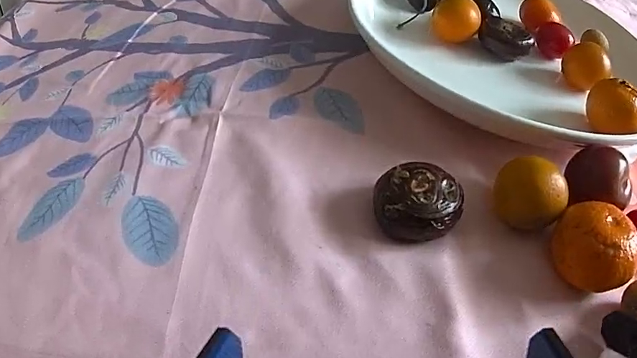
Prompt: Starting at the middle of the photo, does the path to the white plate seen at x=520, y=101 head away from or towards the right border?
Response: towards

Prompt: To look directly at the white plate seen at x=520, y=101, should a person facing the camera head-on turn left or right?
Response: left

